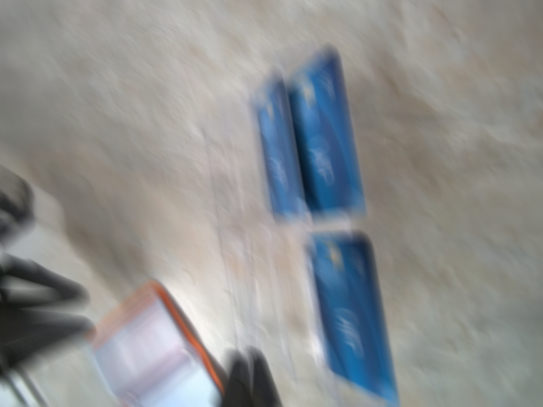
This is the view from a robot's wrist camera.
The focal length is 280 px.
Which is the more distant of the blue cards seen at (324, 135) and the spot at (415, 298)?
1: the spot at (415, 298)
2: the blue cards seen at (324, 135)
1: the spot at (415, 298)
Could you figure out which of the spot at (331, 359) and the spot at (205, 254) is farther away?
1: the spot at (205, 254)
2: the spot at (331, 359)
1: the spot at (205, 254)
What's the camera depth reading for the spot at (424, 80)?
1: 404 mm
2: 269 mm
2: 269 mm
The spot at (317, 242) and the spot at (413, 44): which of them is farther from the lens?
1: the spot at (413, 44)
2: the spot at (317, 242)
1: the spot at (413, 44)
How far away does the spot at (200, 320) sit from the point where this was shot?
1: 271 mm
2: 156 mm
1: 271 mm
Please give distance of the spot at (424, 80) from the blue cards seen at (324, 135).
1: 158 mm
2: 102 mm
1: 158 mm
